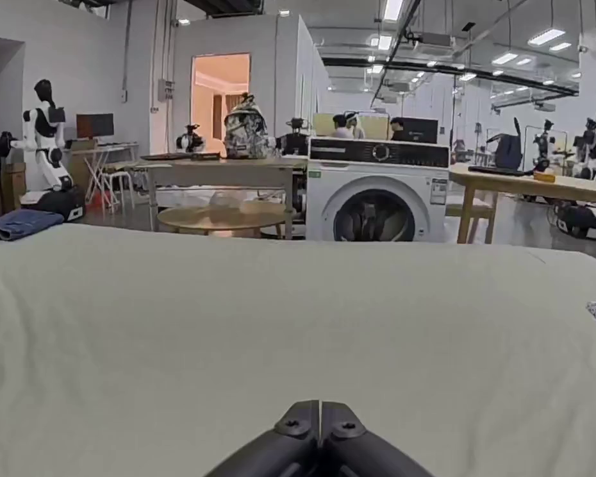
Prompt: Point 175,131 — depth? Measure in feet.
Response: 20.9 feet

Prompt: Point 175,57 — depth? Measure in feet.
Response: 20.0 feet

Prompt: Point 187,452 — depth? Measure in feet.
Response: 1.0 feet

